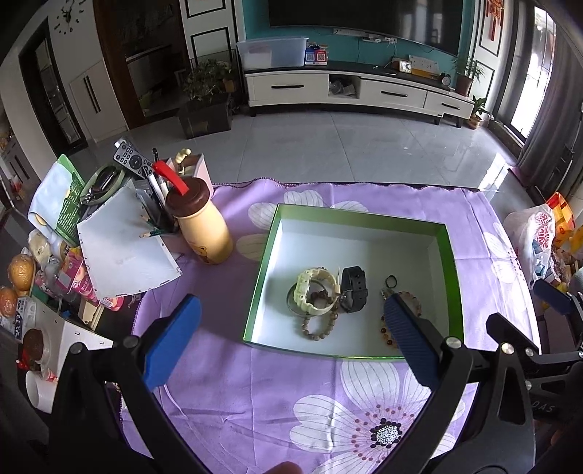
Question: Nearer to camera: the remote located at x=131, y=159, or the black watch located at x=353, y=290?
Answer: The black watch is closer.

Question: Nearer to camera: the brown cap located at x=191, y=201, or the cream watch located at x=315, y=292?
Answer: The brown cap is closer.

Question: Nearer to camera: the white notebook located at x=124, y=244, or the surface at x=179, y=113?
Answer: The white notebook located at x=124, y=244 is closer.

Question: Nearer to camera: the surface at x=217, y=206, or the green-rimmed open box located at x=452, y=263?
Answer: The green-rimmed open box located at x=452, y=263 is closer.

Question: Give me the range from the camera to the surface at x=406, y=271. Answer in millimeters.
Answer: Close to 336 mm.

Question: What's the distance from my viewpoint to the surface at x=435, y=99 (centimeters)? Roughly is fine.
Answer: I'd estimate 137 cm.

